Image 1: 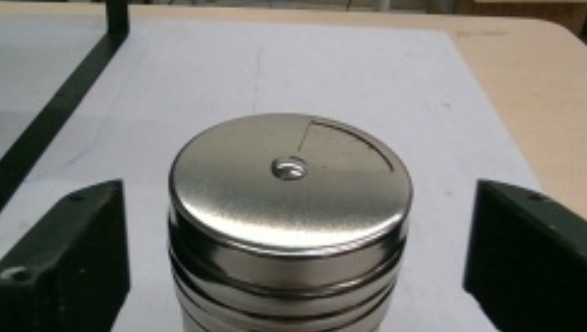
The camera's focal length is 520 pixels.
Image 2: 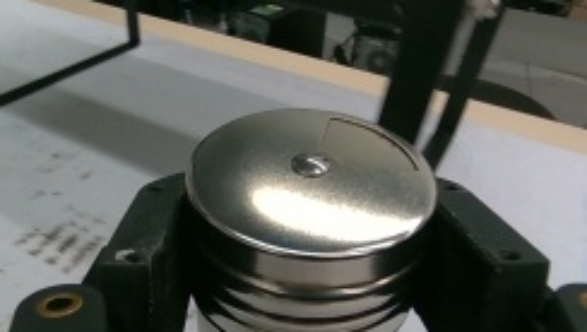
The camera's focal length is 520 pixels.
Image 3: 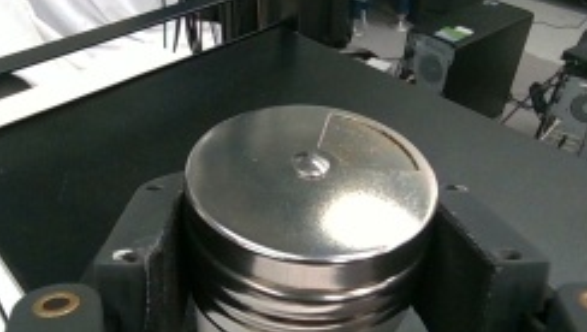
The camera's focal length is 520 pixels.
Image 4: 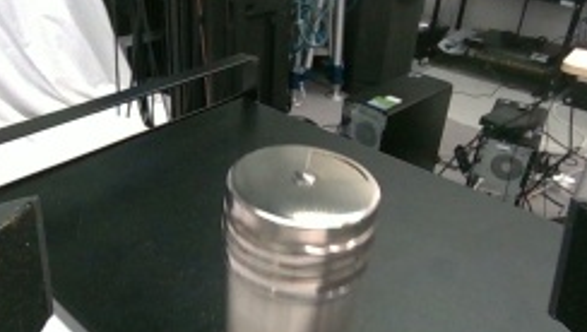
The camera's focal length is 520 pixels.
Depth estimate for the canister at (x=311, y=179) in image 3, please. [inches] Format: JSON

{"result_in": 3.1}

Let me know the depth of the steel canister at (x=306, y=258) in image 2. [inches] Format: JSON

{"result_in": 2.7}

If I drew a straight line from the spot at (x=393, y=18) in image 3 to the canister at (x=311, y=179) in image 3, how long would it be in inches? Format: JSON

{"result_in": 98.6}

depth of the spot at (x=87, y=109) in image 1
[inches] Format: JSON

{"result_in": 10.1}

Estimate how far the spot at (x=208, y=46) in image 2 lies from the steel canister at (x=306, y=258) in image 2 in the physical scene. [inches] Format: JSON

{"result_in": 19.8}

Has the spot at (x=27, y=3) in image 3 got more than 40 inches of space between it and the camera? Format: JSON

{"result": true}

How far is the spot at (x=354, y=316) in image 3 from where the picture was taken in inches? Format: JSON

{"result_in": 2.9}

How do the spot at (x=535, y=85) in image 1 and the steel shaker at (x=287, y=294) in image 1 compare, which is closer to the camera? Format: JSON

{"result": "steel shaker at (x=287, y=294) in image 1"}

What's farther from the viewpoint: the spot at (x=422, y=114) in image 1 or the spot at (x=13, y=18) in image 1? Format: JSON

{"result": "spot at (x=13, y=18) in image 1"}

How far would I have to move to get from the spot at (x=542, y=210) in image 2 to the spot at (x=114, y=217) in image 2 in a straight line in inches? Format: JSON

{"result_in": 9.8}

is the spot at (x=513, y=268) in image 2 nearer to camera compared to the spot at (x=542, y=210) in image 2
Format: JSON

{"result": true}

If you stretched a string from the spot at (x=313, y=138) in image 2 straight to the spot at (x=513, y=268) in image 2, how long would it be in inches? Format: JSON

{"result_in": 1.4}

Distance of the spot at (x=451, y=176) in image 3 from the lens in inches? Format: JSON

{"result_in": 8.5}

